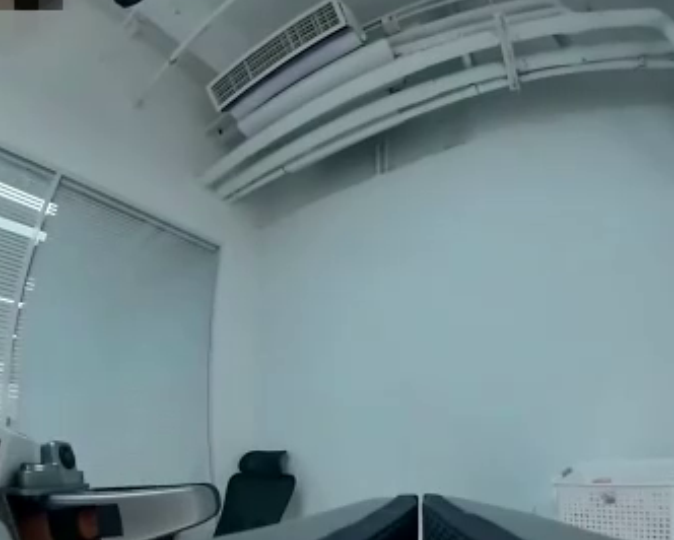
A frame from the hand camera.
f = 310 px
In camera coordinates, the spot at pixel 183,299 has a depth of 6.2 feet.
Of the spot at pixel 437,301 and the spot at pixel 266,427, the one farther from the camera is the spot at pixel 266,427.
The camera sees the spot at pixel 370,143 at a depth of 7.1 feet.
